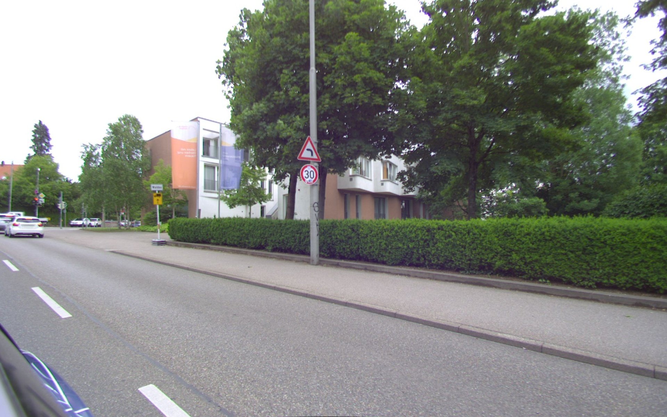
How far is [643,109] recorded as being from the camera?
8273 millimetres

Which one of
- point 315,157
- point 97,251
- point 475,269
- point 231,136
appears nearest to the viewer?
point 475,269

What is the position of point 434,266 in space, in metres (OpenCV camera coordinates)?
(2.69, 1.45, 8.77)

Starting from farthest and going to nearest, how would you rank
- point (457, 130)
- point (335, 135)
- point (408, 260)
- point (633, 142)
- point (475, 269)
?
point (633, 142) → point (457, 130) → point (335, 135) → point (408, 260) → point (475, 269)

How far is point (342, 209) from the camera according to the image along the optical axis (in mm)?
27317

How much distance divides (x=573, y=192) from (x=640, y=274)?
31.6 m

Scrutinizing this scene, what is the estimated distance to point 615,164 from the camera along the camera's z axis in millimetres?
26301

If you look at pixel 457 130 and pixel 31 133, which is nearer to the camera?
pixel 457 130

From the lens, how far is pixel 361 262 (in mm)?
10170

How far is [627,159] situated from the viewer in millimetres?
28512

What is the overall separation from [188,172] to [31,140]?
259 ft

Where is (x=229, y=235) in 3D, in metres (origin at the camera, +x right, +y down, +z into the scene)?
(-4.24, 1.15, 14.83)

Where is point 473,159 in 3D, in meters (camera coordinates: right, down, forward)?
(7.24, -2.34, 17.34)

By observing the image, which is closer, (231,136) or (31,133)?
(231,136)

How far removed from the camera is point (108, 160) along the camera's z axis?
32905 millimetres

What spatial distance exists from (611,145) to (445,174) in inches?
934

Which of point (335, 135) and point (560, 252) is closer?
point (560, 252)

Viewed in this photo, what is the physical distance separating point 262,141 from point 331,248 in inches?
183

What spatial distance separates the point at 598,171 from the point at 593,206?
11.1 feet

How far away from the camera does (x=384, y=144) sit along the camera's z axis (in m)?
13.5

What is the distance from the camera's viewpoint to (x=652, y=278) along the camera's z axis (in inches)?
234

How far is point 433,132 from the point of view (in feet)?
44.7

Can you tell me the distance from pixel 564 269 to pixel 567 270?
0.20ft
